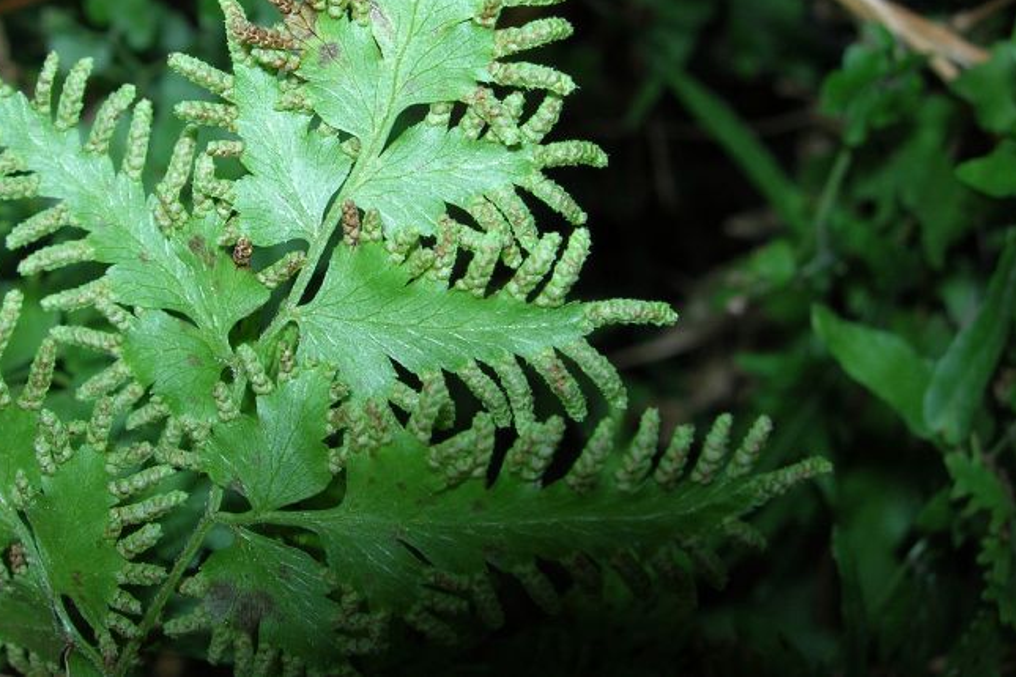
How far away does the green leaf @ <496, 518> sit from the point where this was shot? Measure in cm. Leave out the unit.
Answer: 12.0
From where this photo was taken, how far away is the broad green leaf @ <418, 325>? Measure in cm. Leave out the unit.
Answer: 11.9
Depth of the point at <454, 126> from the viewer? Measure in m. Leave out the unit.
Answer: 0.122
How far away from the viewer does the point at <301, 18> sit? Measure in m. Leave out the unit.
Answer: 0.119
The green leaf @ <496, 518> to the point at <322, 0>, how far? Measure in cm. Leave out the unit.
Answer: 3.4
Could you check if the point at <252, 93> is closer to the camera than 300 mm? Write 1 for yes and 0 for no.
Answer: 1
